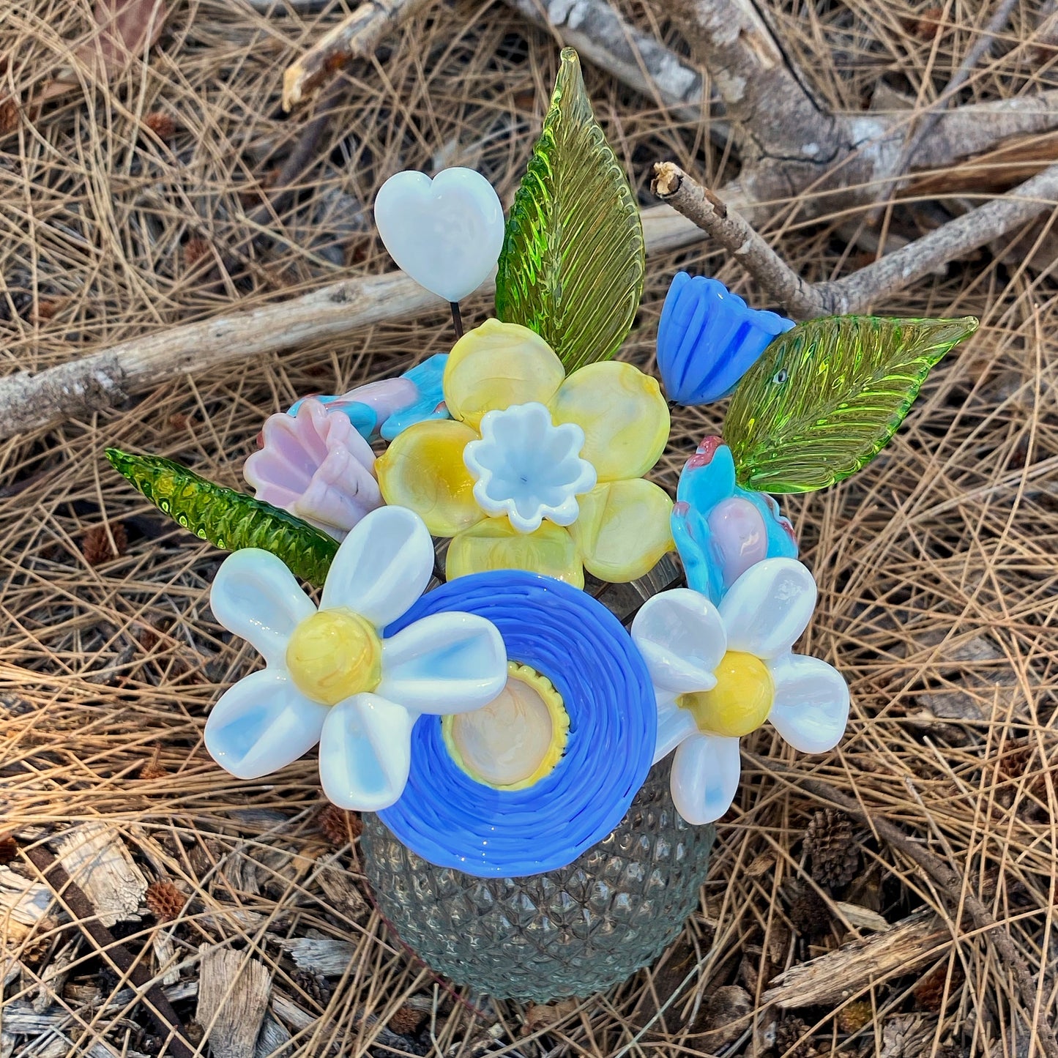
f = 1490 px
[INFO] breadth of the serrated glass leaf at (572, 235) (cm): 3.8
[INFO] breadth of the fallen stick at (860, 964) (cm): 1.7
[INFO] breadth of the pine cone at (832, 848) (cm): 1.7
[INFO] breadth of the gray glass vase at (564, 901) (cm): 8.7
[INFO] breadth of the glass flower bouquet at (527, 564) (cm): 25.0
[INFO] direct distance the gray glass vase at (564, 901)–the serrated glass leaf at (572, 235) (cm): 19.1
